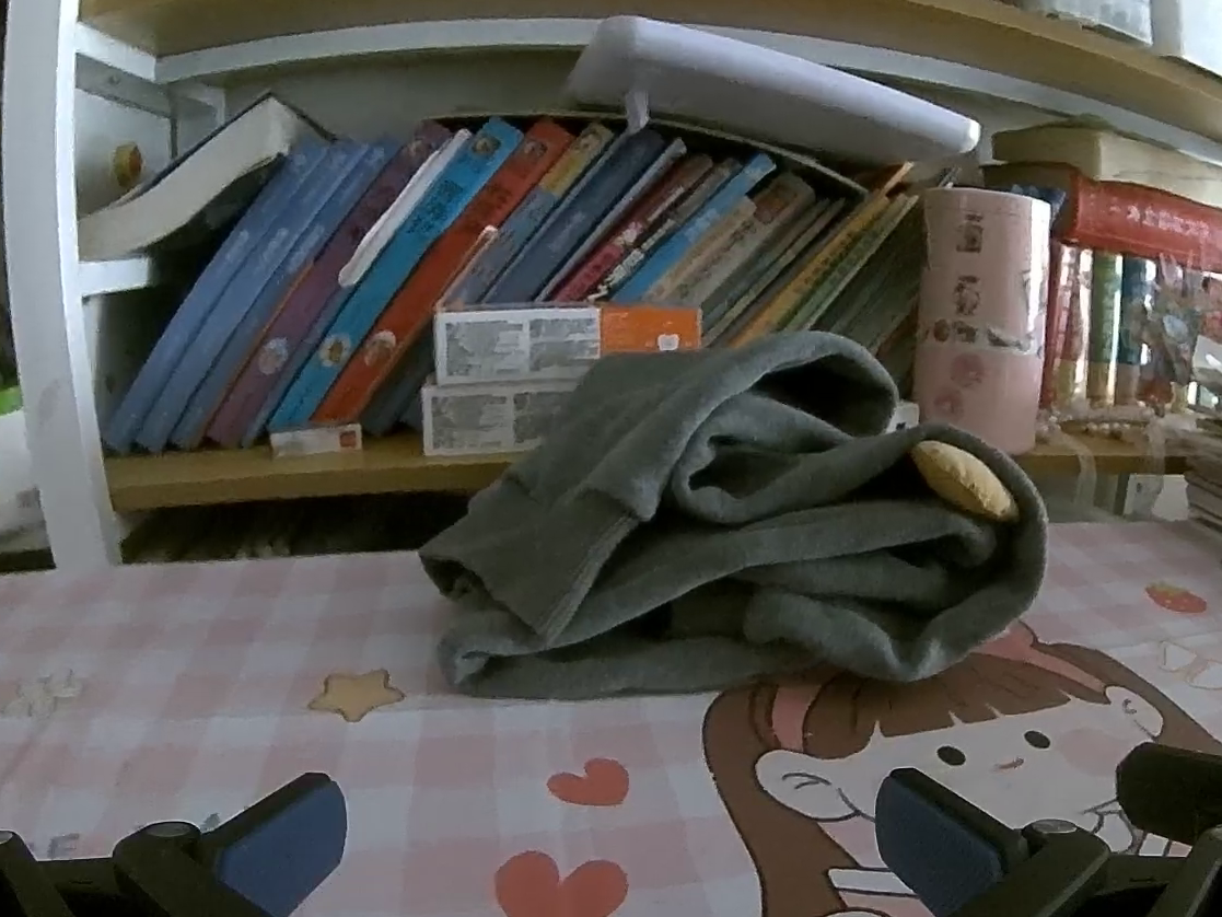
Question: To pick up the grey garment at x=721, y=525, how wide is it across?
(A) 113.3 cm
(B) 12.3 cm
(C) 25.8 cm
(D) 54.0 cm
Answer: (B)

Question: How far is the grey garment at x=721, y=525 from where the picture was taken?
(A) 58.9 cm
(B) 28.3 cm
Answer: (B)

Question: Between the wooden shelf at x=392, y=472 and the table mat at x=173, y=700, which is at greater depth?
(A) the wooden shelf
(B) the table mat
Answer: (A)

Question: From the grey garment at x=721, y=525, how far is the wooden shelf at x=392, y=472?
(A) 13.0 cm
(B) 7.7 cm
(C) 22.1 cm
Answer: (C)

